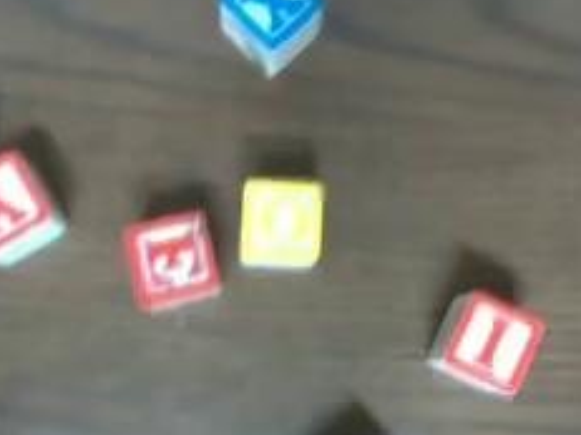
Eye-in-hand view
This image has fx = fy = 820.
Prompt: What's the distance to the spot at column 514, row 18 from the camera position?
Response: 0.357 m.

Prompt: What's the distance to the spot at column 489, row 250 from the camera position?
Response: 0.340 m.

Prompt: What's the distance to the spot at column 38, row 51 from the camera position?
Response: 0.344 m.

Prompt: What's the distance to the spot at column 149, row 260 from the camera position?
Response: 0.301 m.

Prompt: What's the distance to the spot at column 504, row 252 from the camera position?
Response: 0.340 m.

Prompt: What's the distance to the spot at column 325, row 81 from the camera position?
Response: 0.348 m.

